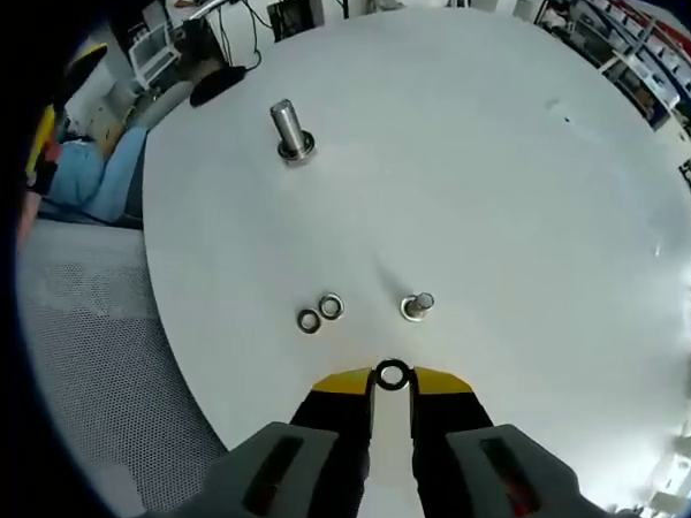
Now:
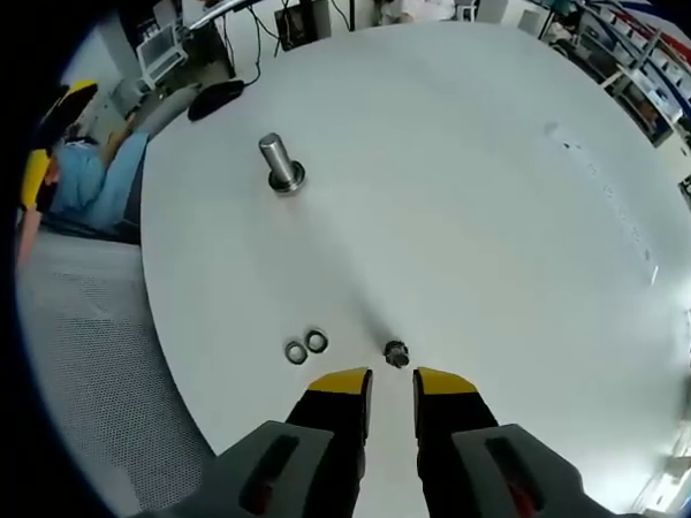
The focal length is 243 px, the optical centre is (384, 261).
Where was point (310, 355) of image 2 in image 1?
[324, 322]
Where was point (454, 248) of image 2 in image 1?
[466, 210]
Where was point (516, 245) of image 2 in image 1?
[526, 210]
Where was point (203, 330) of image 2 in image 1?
[209, 306]
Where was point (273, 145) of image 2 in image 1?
[284, 111]
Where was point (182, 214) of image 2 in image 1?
[187, 192]
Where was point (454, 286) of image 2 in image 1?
[468, 247]
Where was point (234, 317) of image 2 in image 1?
[242, 288]
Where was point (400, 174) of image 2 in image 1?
[409, 142]
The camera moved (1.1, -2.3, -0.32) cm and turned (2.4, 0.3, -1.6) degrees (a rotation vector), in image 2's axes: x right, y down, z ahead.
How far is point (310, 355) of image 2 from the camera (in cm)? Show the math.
Match in image 1: (324, 322)
Lens distortion: too large to triangulate
Depth by eye: about 18.5 cm
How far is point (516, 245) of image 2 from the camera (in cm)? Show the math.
Match in image 1: (526, 210)
Lens distortion: too large to triangulate
Depth by eye: about 21.5 cm
